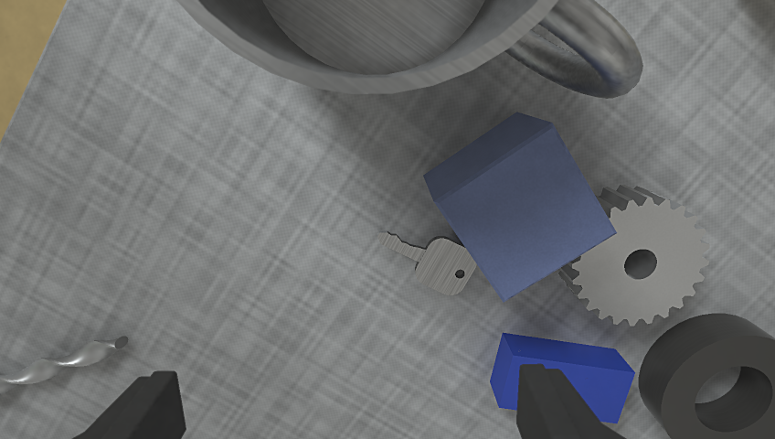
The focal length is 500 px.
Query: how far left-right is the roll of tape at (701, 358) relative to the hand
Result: Right: 13.4 cm.
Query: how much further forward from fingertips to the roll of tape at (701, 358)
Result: 8.5 cm.
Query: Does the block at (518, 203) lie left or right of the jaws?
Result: Right.
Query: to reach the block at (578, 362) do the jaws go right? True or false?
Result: True.
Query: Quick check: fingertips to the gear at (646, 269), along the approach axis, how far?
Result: 8.6 cm.
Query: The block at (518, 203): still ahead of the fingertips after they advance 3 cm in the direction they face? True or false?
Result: True.
